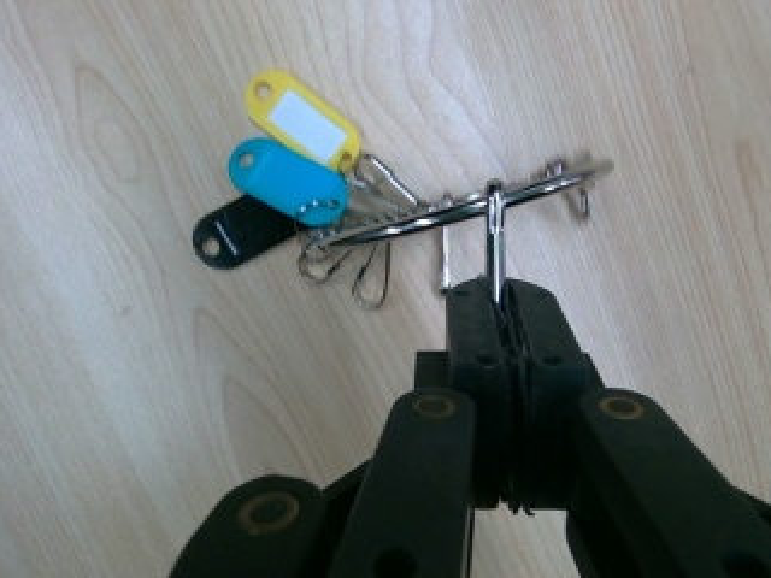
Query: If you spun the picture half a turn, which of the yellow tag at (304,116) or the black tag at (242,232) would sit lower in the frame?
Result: The yellow tag
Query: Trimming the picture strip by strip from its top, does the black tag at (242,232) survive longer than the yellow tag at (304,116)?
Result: Yes
